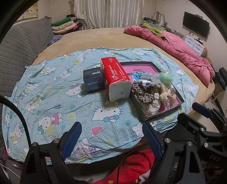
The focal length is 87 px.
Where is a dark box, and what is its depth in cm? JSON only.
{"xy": [94, 80], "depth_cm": 31.0}
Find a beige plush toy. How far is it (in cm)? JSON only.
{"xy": [165, 96], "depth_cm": 25.8}
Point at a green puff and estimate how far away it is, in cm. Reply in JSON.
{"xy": [164, 78], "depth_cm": 27.3}
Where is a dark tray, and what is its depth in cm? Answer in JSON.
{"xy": [179, 105], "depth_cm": 28.1}
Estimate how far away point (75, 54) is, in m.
0.546
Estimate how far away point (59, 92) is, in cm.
33.6
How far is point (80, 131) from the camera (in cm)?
11.1
